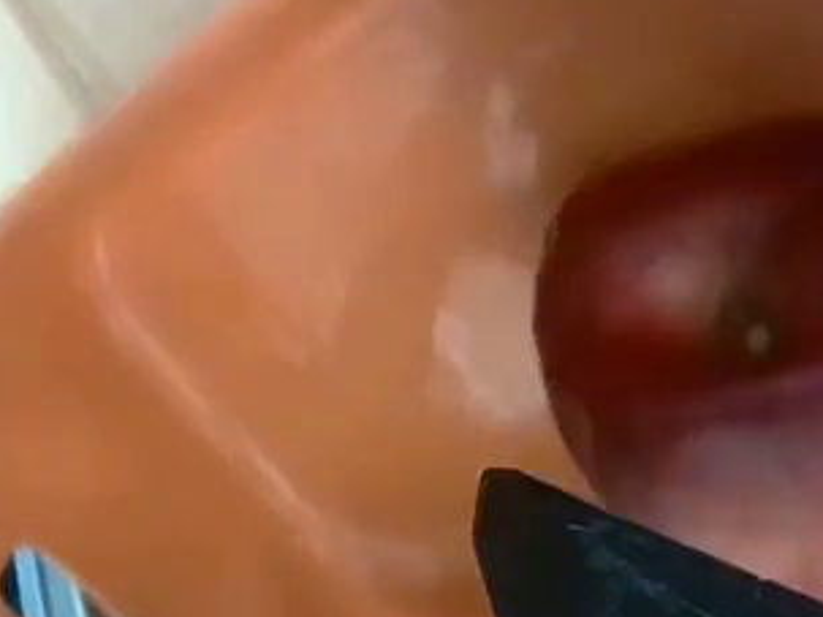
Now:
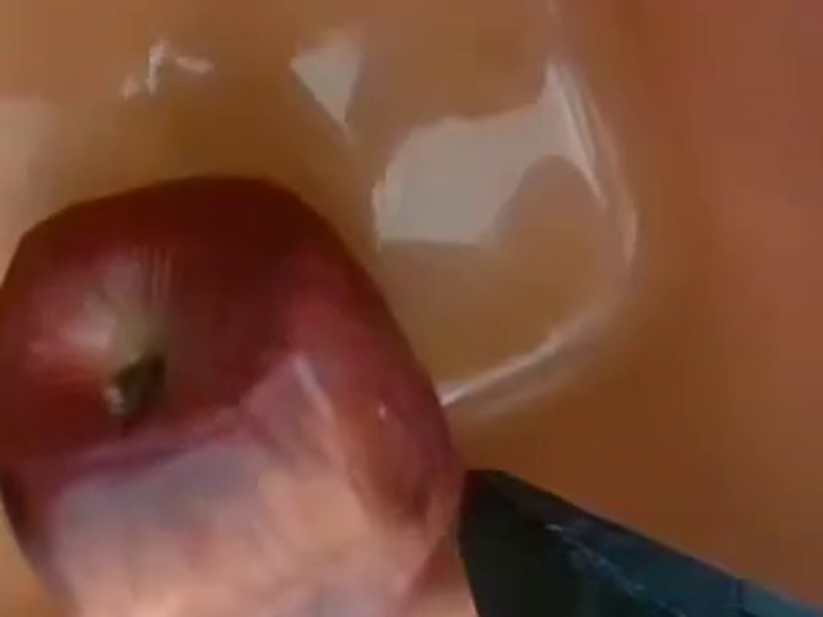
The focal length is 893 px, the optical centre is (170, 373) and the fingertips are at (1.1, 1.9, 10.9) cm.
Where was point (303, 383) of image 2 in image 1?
out of view
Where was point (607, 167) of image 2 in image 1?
out of view
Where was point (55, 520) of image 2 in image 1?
[675, 466]
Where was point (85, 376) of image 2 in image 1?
[670, 332]
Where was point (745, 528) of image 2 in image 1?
out of view
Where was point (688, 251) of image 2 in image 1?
out of view
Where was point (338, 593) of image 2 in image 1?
out of view
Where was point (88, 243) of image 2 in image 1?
[657, 198]
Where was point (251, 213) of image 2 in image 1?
out of view
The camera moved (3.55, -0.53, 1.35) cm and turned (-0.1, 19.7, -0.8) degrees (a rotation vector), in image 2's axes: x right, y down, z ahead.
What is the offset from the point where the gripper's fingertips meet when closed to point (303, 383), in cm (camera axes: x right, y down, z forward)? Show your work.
Same point in image 1: out of view, so can't triangulate
Depth by eye ≈ 10.3 cm
Right of the camera = (x − centre x) × depth ÷ focal length = (303 − 170) × 10.3 ÷ 893 = 1.5 cm
Down from the camera = (y − centre y) × depth ÷ focal length = (383 − 373) × 10.3 ÷ 893 = 0.1 cm
From the fingertips = (right, down, depth) − fingertips = (1.5, 0.1, 10.3) − (1.1, 1.9, 10.9) = (0.4, -1.8, -0.6) cm
Between the fingers? no
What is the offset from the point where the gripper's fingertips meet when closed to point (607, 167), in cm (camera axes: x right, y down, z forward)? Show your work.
Same point in image 1: out of view, so can't triangulate
Depth by eye ≈ 14.3 cm
Right of the camera = (x − centre x) × depth ÷ focal length = (607 − 170) × 14.3 ÷ 893 = 7.0 cm
Down from the camera = (y − centre y) × depth ÷ focal length = (167 − 373) × 14.3 ÷ 893 = -3.3 cm
From the fingertips = (right, down, depth) − fingertips = (7.0, -3.3, 14.3) − (1.1, 1.9, 10.9) = (5.9, -5.2, 3.4) cm
Between the fingers? no
